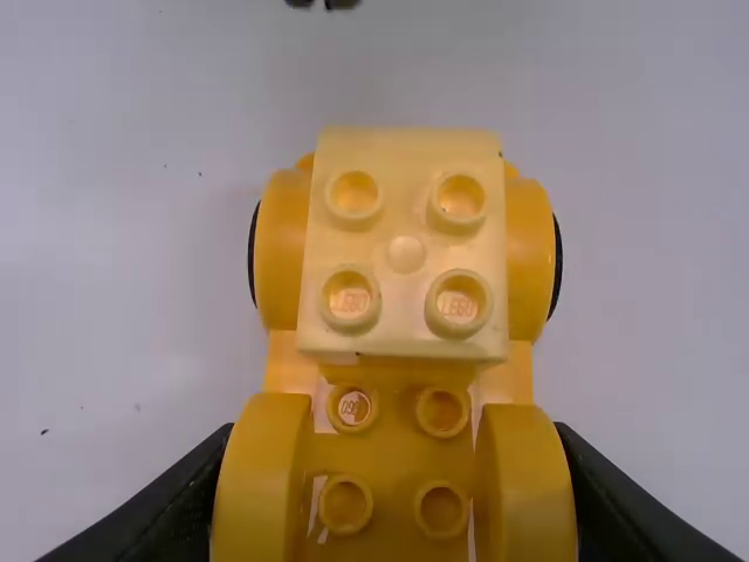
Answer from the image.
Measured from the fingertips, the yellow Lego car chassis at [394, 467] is 0.6 inches away.
